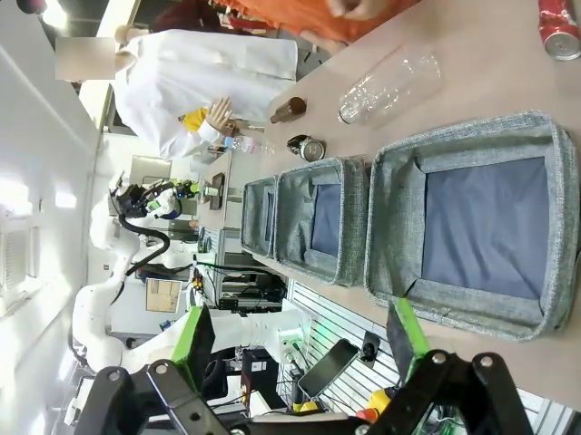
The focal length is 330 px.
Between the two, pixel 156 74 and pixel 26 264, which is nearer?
pixel 156 74

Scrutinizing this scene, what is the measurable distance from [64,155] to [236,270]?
2933mm

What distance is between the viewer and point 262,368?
2220 mm

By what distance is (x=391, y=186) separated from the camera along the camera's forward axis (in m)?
0.482

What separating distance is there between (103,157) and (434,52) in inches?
237.58

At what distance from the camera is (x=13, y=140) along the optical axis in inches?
78.09

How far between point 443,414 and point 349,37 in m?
0.851

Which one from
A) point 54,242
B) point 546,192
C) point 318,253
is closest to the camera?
point 546,192

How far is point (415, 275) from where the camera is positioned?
1.531ft

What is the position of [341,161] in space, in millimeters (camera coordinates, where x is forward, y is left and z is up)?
(526, -83, 102)

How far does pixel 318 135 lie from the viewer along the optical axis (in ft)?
2.717

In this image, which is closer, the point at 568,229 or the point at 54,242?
the point at 568,229

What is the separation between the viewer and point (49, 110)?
8.720 ft

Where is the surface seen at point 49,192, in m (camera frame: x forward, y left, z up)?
(3.025, 2.755, 0.358)

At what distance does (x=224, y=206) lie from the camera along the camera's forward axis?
243.8cm

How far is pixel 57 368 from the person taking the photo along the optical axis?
121.25 inches

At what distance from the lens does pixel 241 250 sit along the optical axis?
263.4cm

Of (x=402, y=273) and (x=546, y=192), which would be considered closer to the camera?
(x=546, y=192)

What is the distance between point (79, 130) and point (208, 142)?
3972 mm

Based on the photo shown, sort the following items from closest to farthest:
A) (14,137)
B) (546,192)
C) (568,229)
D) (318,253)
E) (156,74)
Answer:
(568,229) → (546,192) → (318,253) → (156,74) → (14,137)

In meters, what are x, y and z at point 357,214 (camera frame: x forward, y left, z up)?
(0.531, -0.109, 0.016)

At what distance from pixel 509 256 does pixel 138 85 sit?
1.230 meters

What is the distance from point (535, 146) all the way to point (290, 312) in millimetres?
953
